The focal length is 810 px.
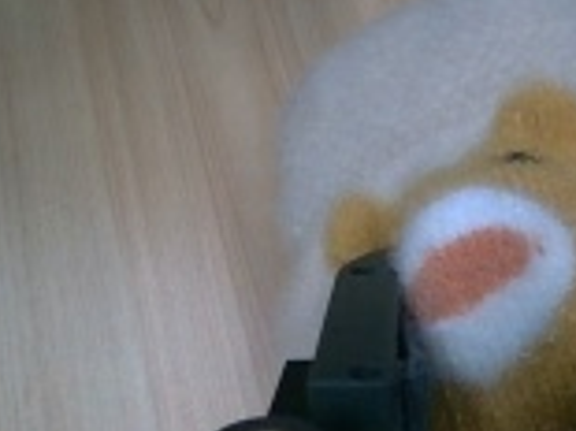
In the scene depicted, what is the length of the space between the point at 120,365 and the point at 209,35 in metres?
0.105

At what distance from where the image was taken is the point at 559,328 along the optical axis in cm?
7.6

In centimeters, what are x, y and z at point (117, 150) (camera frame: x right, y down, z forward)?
(-4.7, -1.8, 24.5)

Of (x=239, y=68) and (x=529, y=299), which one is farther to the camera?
(x=239, y=68)

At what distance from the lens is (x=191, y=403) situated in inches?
8.00

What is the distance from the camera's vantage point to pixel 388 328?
7.6cm

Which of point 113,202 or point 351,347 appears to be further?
point 113,202

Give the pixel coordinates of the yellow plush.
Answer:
(488,265)

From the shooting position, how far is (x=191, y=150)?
0.784 ft

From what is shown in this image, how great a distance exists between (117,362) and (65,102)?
8.7 centimetres

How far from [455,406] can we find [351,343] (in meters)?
0.015

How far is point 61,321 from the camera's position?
223 mm

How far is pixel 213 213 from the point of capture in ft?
0.745

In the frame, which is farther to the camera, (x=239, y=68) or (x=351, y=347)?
(x=239, y=68)

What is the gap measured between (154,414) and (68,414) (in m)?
0.022

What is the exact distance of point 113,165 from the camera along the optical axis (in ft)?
0.798

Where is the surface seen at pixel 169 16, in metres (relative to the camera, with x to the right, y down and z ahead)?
(-0.035, -0.061, 0.265)

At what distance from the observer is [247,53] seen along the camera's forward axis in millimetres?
251
